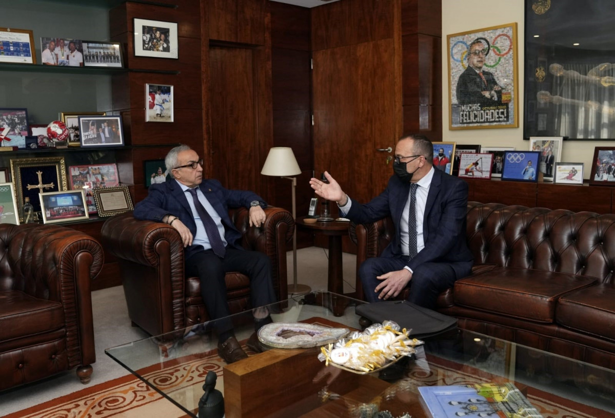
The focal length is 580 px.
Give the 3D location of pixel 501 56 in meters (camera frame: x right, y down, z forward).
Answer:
(1.66, -1.30, 4.96)

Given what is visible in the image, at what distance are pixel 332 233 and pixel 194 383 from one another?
7.42 feet

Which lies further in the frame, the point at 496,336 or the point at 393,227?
the point at 393,227

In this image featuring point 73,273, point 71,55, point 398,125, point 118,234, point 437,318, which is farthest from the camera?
point 398,125

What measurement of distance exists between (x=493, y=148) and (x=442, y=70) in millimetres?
982

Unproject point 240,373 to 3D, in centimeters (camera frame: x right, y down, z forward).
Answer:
(-22, 54, 192)

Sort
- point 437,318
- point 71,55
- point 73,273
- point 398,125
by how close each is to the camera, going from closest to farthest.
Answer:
point 437,318 → point 73,273 → point 71,55 → point 398,125

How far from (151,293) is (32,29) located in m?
2.72

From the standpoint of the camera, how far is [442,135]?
18.3 ft

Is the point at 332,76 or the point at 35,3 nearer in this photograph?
the point at 35,3

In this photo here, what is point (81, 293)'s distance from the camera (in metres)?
2.92

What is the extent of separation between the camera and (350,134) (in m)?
6.06

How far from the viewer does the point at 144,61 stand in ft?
16.3

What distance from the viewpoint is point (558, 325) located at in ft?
9.31

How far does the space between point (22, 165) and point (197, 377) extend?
3.27 meters

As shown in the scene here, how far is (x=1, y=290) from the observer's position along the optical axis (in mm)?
3156

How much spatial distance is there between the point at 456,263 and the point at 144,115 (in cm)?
300

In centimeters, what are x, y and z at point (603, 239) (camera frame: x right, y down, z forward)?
(164, 17, 322)

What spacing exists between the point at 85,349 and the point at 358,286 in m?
1.61

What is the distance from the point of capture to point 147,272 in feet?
11.0

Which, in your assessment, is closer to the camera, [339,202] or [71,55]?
[339,202]

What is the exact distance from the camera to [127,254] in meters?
3.40

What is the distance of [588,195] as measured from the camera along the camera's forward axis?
160 inches
